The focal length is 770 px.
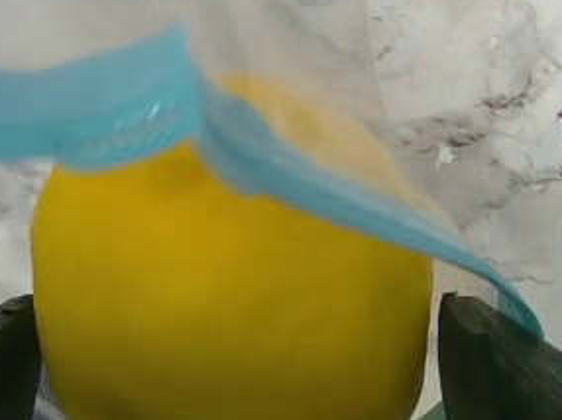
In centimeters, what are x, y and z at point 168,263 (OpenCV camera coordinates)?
(-1.8, 0.9, 12.5)

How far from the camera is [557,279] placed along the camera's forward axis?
28.3 centimetres

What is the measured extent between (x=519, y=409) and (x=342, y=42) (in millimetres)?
212

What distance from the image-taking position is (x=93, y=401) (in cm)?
13.2

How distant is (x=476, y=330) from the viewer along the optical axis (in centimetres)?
12.4

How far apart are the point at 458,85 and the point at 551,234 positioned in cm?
6.4

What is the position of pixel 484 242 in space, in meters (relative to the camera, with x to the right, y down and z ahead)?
(0.076, 0.012, 0.289)

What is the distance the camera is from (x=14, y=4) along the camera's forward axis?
336 mm

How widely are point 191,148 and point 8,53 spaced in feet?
0.80

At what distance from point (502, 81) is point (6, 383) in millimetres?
211

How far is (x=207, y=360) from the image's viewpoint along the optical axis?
0.411 ft

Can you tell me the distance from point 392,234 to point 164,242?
0.04 m

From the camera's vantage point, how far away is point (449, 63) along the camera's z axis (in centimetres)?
28.4

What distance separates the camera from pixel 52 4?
1.085ft

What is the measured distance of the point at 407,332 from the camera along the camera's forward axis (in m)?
0.14

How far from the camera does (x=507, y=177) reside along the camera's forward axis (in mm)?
283

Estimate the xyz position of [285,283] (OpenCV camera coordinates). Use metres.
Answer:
(0.001, 0.012, 0.127)
